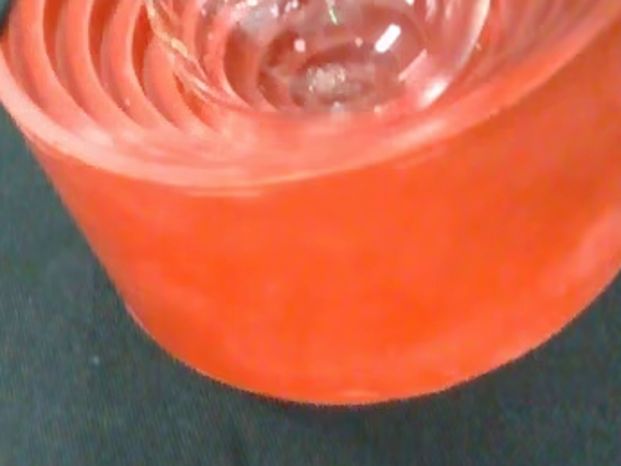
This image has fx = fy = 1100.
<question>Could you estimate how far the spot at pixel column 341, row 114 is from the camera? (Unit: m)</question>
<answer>0.154 m.</answer>
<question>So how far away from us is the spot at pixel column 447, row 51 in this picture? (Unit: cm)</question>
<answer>15.2 cm.</answer>
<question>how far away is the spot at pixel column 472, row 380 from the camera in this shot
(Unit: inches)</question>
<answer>6.2 in.</answer>
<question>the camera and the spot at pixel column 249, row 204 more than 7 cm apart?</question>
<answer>Yes.</answer>
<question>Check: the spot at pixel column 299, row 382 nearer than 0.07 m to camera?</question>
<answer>No.</answer>
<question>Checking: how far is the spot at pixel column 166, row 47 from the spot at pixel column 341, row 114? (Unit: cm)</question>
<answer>2.7 cm.</answer>
